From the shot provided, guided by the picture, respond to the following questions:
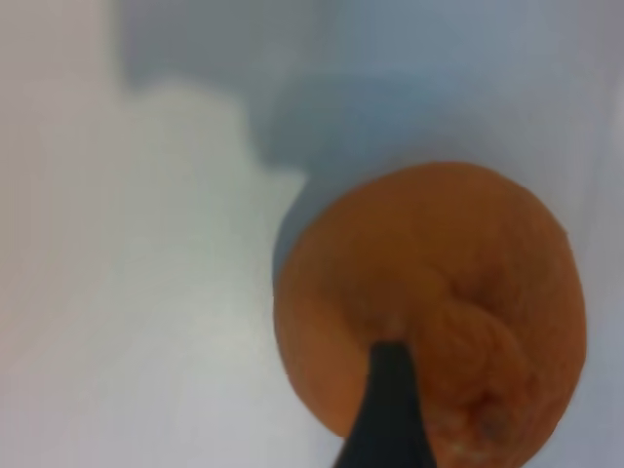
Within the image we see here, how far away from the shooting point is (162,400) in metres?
0.206

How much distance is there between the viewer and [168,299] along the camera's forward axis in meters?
0.197

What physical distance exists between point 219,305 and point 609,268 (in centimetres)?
16.0

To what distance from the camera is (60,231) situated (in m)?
0.190

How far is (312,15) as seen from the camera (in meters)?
0.181

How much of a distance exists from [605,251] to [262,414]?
0.513 feet

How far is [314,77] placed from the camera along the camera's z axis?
0.185 meters

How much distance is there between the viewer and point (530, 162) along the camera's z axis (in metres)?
0.197

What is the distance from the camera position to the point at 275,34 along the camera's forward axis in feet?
0.593

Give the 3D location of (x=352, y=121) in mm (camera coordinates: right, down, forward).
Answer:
(14, -38, 189)

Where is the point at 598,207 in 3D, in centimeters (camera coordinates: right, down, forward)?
(11.3, -0.6, 20.2)

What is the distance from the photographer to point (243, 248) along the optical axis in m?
0.194

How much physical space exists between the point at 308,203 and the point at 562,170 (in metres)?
0.101

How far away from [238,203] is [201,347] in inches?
2.42

